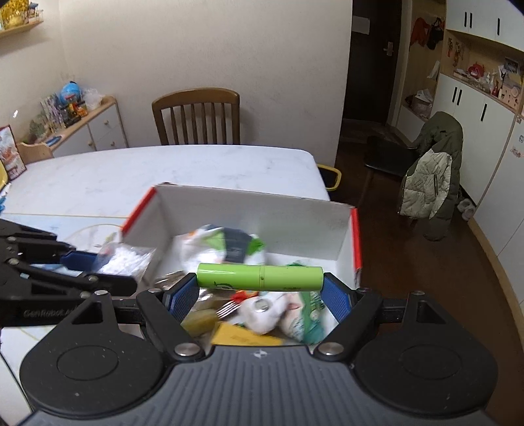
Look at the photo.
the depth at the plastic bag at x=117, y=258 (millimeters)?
Roughly 197 mm.

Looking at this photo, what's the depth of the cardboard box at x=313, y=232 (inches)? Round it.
Roughly 13 in.

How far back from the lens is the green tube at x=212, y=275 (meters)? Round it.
Roughly 0.13 m.

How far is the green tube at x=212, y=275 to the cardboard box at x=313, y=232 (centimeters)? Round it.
Roughly 22 cm.

